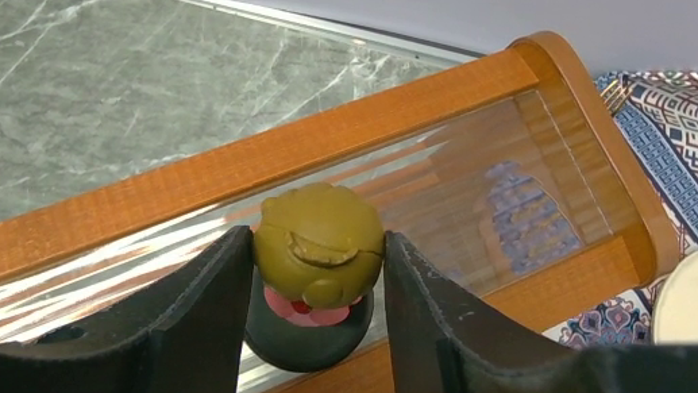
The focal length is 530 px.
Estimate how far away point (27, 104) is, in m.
0.48
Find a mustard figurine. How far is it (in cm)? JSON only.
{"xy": [319, 235], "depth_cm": 14.0}
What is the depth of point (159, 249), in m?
0.18
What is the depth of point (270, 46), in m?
0.53
